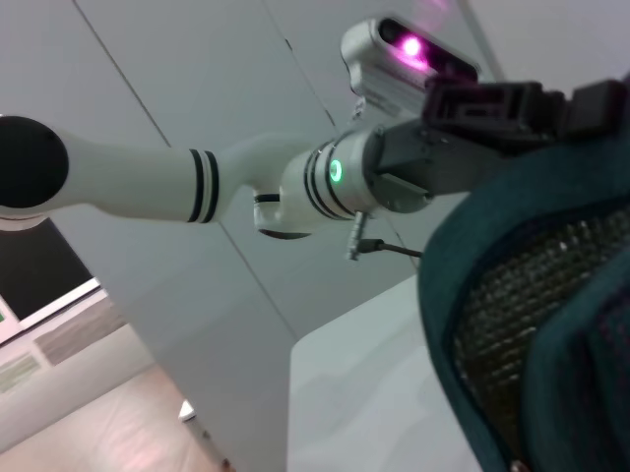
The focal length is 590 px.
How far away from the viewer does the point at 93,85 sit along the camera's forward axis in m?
1.14

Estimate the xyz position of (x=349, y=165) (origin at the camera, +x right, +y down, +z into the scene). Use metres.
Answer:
(0.017, -0.043, 0.350)

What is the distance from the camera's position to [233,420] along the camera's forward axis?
148.7 centimetres

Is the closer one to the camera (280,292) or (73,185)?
(73,185)

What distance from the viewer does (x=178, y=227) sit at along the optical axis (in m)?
1.34

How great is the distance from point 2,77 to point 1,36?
2.92 inches

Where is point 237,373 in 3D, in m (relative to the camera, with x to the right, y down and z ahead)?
(-0.203, 0.326, 1.445)

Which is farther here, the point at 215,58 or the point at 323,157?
the point at 215,58

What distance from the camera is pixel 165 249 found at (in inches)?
53.49

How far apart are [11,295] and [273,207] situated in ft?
14.32

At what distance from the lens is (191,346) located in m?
1.43

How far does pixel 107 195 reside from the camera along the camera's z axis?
0.41 metres

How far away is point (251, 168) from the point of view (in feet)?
1.47

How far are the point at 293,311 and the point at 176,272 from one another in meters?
0.28

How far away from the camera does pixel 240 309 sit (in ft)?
4.60

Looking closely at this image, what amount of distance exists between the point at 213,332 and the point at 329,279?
0.31m

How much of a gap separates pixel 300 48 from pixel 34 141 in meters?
0.80

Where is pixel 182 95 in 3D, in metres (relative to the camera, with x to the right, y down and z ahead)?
(-0.268, -0.276, 1.154)

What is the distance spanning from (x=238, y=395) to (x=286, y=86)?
0.76 m

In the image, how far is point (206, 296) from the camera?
4.588 ft

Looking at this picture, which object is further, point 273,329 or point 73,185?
point 273,329
